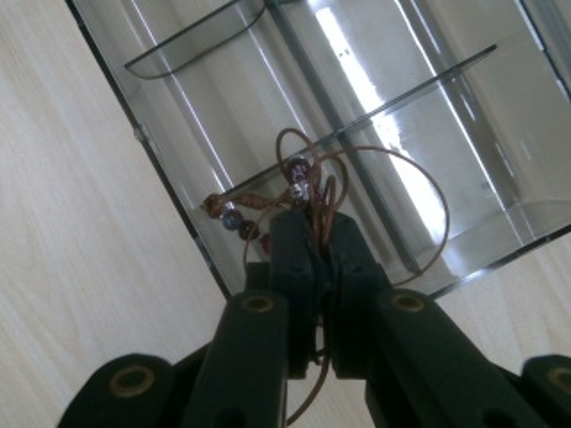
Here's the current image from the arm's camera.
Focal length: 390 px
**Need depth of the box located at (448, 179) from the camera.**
16.4 centimetres.

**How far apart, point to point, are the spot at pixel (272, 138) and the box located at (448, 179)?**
7.6 centimetres.

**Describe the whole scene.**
A dark gripper holds a tangled brown cord with beads on it. Beneath it is a clear plastic container with dividers, resting on a pale wood-grain surface.

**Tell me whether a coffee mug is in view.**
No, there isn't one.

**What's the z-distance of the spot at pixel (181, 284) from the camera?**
17.1 centimetres.

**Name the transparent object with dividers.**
A clear plastic organizer tray.

